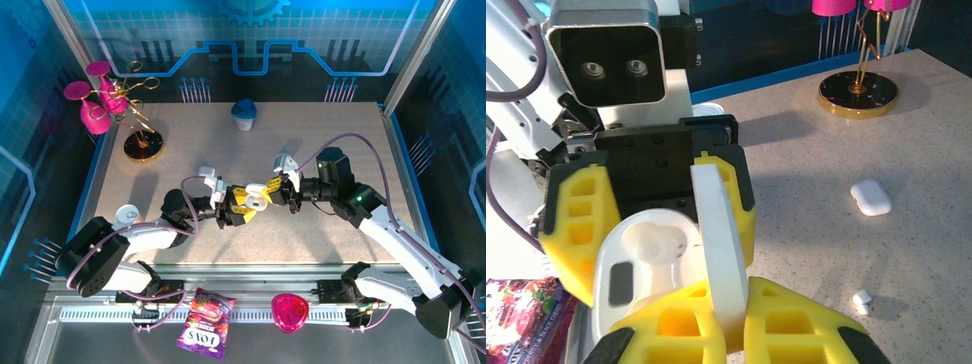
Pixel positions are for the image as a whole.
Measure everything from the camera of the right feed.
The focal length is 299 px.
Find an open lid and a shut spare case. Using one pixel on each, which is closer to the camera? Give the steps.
Open lid: pixel (717, 241), depth ≈ 8.0 cm
Shut spare case: pixel (870, 197), depth ≈ 42.2 cm
Comparison: 8.0 < 42.2
Closer to the camera: open lid
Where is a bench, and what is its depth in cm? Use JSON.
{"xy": [912, 136], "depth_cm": 52.4}
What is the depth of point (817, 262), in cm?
38.9
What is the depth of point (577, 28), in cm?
10.7
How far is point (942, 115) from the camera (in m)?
0.551
